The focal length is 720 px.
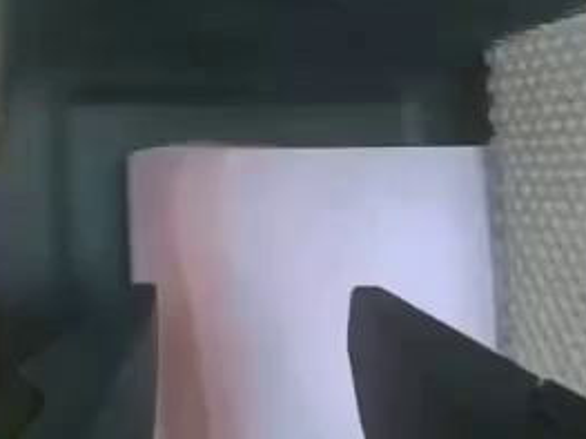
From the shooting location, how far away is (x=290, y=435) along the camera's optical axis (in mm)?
147

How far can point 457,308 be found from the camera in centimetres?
16.8

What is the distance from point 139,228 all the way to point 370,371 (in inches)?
2.25

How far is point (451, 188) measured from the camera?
0.555 feet

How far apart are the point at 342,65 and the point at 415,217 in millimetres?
37

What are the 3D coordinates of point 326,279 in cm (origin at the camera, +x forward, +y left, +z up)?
(15.4, -0.6, -1.3)

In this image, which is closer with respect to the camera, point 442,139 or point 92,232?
point 92,232

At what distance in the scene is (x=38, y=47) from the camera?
5.12 inches

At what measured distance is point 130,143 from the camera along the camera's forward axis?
0.14m

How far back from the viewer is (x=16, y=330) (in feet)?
0.41

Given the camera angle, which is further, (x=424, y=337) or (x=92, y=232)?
(x=92, y=232)

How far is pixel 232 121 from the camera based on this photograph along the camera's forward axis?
0.484ft

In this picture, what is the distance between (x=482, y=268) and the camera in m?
0.17

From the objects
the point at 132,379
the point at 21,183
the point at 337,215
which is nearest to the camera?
the point at 132,379

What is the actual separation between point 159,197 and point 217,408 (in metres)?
0.04

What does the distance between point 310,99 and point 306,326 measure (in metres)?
0.05

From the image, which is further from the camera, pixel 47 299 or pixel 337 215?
pixel 337 215

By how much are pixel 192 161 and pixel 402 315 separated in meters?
0.06

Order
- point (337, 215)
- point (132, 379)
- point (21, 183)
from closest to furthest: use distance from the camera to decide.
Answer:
1. point (132, 379)
2. point (21, 183)
3. point (337, 215)

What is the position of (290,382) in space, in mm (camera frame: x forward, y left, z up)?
(148, 1, -33)

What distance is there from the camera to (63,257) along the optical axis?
5.14 inches

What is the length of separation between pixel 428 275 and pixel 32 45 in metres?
0.10

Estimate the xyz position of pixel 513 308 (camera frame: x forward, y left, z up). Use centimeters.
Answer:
(17.3, -4.9, -2.0)
